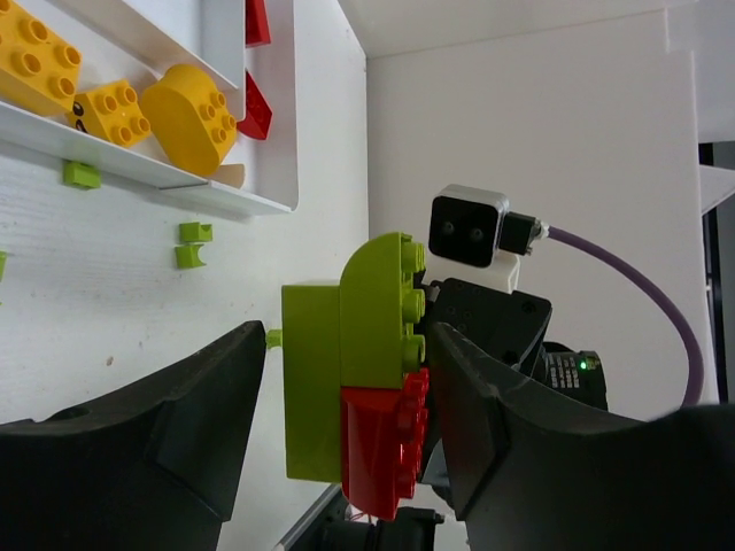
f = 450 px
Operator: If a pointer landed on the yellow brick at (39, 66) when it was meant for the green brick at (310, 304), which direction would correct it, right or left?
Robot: Right.
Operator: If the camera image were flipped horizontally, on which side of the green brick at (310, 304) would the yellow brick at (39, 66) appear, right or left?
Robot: Right.
